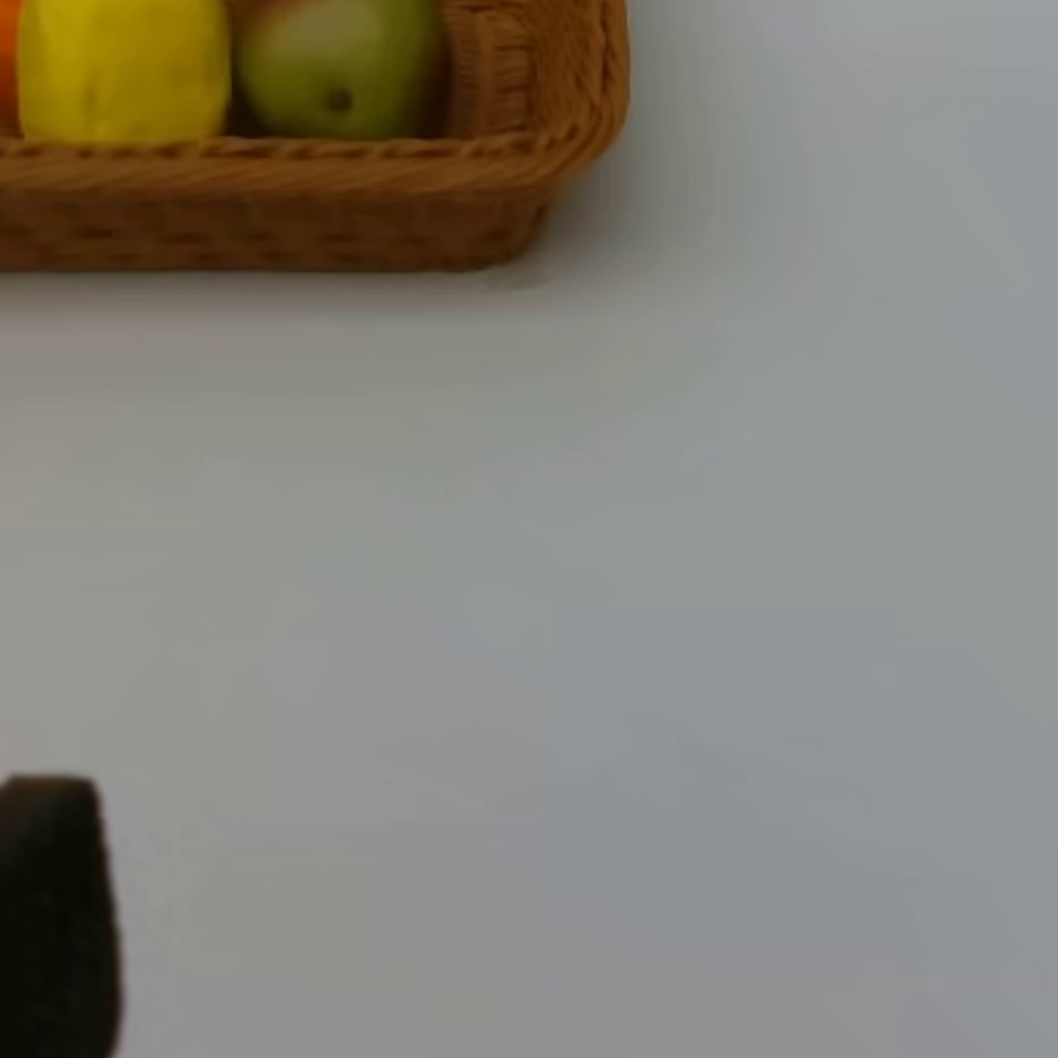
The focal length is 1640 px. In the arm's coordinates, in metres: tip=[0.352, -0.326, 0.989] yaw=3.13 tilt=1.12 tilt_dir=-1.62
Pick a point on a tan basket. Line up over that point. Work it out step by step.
Tan basket: pixel (208, 211)
Spot straight below the gripper: below the picture
Gap right in the picture ≈ -0.149 m
Gap up in the picture ≈ 0.342 m
Picture right, in the arm's axes = (cos(yaw), sin(yaw)) = (cos(3.13), sin(3.13)) = (-1.000, 0.012)
Picture up, in the arm's axes = (-sin(yaw), cos(yaw)) = (-0.012, -1.000)
Move = gap right × picture right + gap up × picture up = -0.149 × (-1.000, 0.012) + 0.342 × (-0.012, -1.000) = (0.145, -0.344) m
Target = tip + move = (0.352, -0.326) + (0.145, -0.344) = (0.497, -0.670) m
Length of the move = √(0.145² + (-0.344)²) = 0.373 m
Lined up before moving (within 0.02 m)? 0.373 ≥ 0.02, so no
